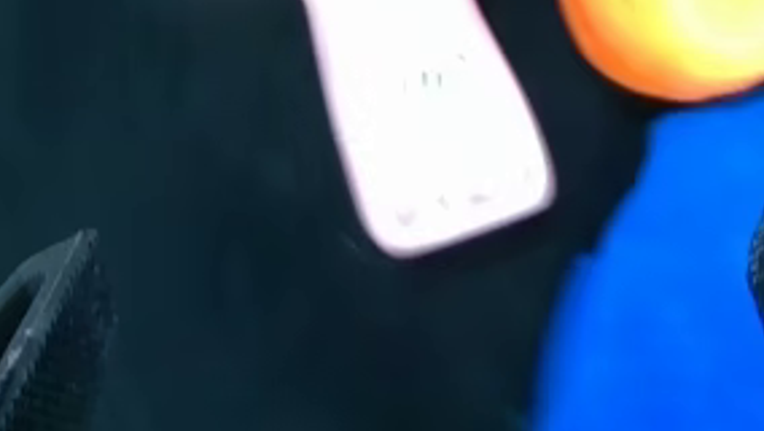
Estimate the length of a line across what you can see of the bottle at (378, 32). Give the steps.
True size ≈ 4.4 cm
Edges: (316, 53), (474, 1)
Size in pixels = sqrt((474 - 316)^2 + (53 - 1)^2) = 166 px
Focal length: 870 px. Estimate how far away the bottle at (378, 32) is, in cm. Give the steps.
Depth = focal length * true size / size in pixels = 870 * 4.4 / 166 = 23.1 cm
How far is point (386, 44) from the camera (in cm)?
22.8
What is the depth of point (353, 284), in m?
0.258
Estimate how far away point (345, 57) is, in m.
0.230
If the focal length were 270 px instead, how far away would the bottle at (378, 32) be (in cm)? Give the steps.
Depth = focal length * true size / size in pixels = 270 * 4.4 / 166 = 7.2 cm
